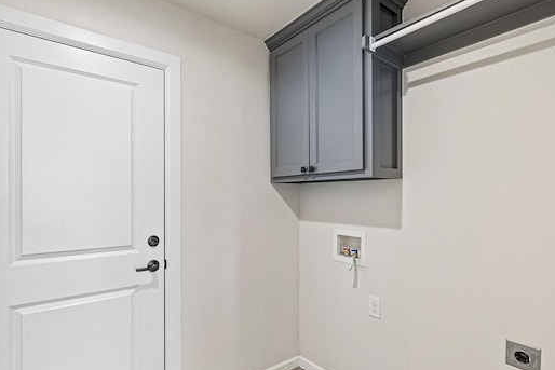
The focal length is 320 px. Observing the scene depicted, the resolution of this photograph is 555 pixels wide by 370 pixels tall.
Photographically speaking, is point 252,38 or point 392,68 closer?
point 392,68

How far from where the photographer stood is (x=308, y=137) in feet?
6.33

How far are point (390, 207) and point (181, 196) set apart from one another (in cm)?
120

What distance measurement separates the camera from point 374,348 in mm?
1893

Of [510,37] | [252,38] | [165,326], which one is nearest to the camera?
[510,37]

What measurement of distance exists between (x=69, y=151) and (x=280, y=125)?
1.24 m

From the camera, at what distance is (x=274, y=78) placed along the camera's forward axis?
2.23 metres

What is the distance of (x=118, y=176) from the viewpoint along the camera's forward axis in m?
1.62

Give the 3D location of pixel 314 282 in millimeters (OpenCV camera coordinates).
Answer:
(264, 704, 2289)

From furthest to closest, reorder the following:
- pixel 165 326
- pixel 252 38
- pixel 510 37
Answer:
1. pixel 252 38
2. pixel 165 326
3. pixel 510 37

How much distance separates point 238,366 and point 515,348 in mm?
1527

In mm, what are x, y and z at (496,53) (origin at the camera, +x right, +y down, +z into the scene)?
(945, -568, 1453)

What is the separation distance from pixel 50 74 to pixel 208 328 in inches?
62.7

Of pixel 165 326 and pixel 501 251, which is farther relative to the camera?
pixel 165 326

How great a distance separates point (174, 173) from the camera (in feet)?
5.88

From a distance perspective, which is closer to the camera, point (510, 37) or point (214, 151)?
point (510, 37)

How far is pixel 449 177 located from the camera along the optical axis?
62.8 inches

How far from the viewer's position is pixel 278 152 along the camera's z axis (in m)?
2.18

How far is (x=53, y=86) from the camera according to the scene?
57.1 inches

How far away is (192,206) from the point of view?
74.0 inches

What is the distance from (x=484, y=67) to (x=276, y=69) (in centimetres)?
121

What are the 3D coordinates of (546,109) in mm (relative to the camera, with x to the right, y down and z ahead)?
(1060, -295, 1320)

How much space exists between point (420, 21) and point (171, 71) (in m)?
1.26
